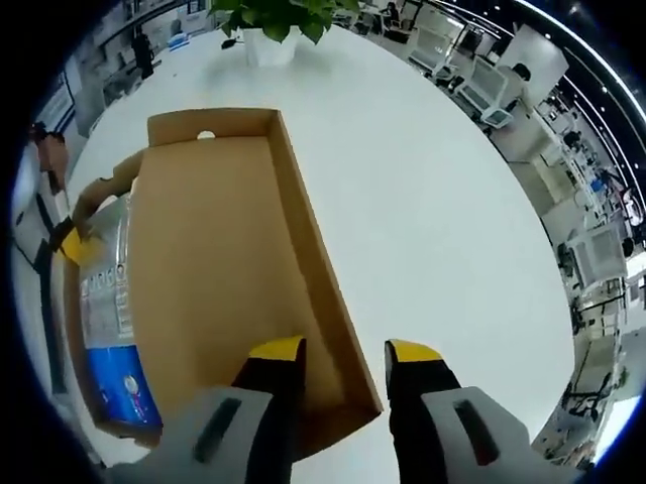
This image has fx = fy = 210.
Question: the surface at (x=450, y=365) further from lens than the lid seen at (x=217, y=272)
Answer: yes

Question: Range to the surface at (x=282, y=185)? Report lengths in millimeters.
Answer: approximately 190 mm

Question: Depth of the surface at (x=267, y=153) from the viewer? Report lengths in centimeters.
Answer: approximately 21.1 cm

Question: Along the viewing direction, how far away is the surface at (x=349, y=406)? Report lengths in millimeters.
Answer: approximately 127 mm

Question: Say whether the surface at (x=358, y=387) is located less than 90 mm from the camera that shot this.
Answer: no

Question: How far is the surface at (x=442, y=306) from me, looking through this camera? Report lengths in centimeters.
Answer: approximately 23.7 cm

